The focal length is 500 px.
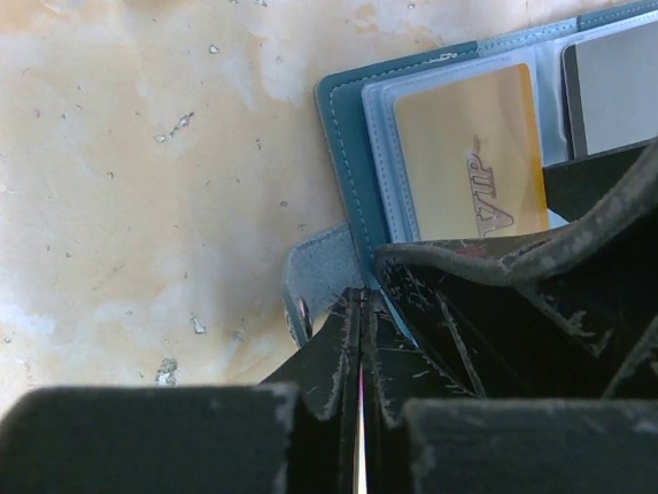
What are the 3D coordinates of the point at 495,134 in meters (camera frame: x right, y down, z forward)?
(0.053, -0.036, 0.154)

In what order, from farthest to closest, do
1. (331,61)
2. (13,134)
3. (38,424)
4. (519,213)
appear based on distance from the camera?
(519,213), (331,61), (13,134), (38,424)

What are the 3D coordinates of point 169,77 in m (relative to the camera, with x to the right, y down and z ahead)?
(-0.039, -0.041, 0.123)

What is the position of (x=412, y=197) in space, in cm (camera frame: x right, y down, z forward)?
(2.5, -1.5, 14.7)

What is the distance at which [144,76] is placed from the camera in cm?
12.0

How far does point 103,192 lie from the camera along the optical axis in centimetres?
12.1

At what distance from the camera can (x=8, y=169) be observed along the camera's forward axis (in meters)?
0.113

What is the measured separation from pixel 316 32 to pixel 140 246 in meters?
0.074

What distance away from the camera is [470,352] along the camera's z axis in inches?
4.16

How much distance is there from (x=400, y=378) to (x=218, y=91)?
3.38 inches

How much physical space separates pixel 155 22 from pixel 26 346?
82 millimetres

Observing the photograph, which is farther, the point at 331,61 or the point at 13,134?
the point at 331,61

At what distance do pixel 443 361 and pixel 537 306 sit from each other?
4.0 centimetres

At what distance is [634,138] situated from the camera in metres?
0.181

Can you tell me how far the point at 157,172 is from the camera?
0.125 meters

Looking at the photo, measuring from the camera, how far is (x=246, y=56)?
0.425 ft

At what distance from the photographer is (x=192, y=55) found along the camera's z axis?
124 millimetres

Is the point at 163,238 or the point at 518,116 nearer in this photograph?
the point at 163,238

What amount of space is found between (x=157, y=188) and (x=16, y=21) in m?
0.045

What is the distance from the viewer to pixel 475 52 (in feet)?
0.506

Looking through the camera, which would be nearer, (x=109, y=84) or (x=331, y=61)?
(x=109, y=84)

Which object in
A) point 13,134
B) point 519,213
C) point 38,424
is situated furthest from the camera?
point 519,213

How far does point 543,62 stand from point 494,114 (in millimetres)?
31
